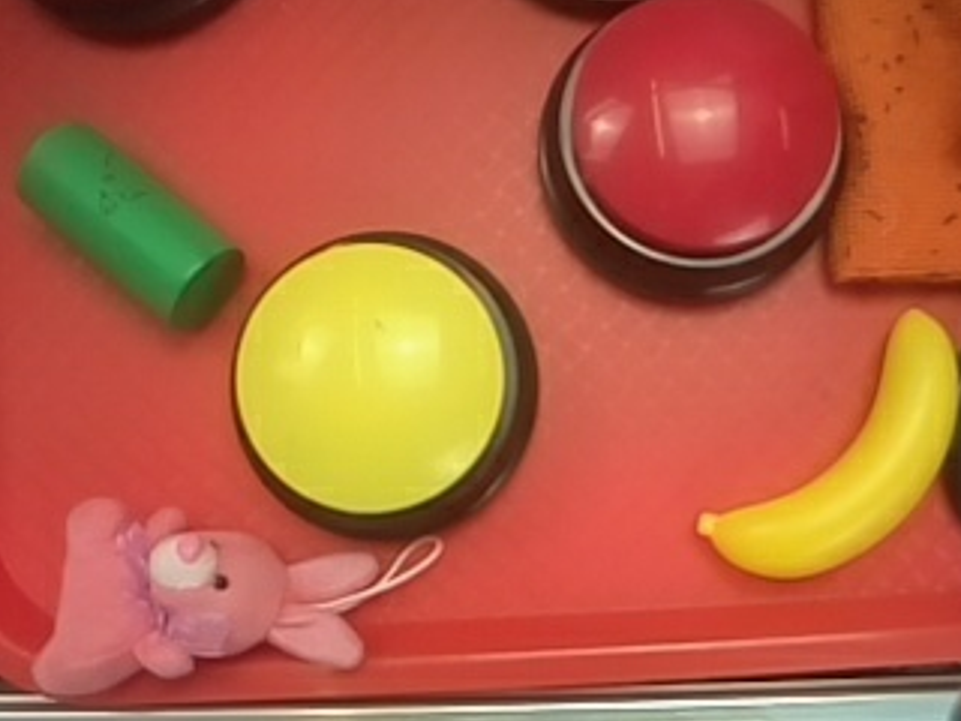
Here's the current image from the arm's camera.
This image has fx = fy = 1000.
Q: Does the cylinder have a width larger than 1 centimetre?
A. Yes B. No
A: A.
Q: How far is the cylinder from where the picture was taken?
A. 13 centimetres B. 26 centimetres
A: B.
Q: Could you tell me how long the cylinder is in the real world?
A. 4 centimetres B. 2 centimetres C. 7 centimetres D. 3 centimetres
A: C.
